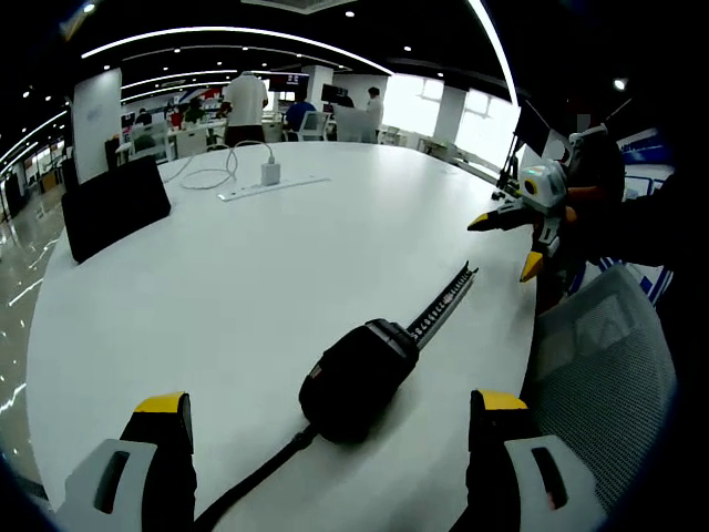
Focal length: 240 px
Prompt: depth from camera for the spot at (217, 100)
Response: 141.4 inches.

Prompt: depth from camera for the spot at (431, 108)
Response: 150.7 inches.

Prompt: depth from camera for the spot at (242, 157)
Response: 27.7 inches.

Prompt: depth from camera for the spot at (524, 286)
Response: 14.5 inches.

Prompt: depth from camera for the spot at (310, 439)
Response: 5.9 inches.

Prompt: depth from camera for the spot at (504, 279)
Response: 14.6 inches.

